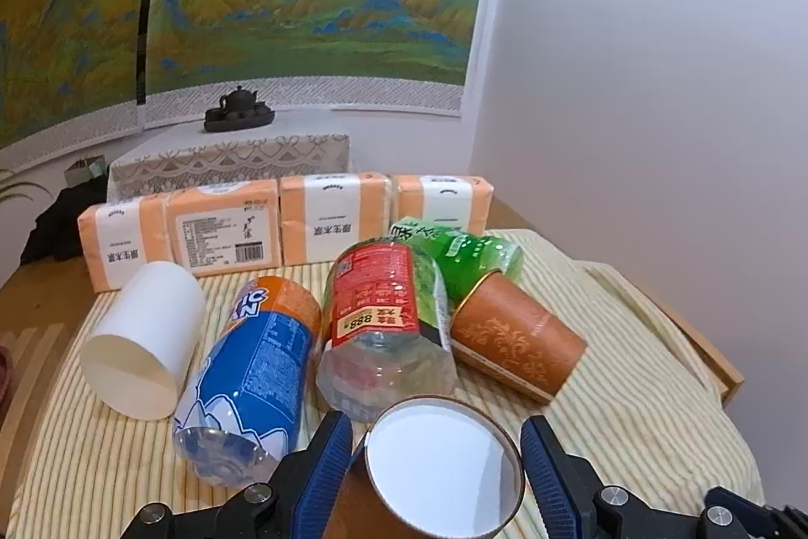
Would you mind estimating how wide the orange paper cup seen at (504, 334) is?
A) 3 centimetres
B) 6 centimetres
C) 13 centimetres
B) 6 centimetres
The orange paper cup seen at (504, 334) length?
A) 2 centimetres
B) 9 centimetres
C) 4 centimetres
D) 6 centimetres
B) 9 centimetres
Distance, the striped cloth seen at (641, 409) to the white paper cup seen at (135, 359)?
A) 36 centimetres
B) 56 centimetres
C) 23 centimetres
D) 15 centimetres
A) 36 centimetres
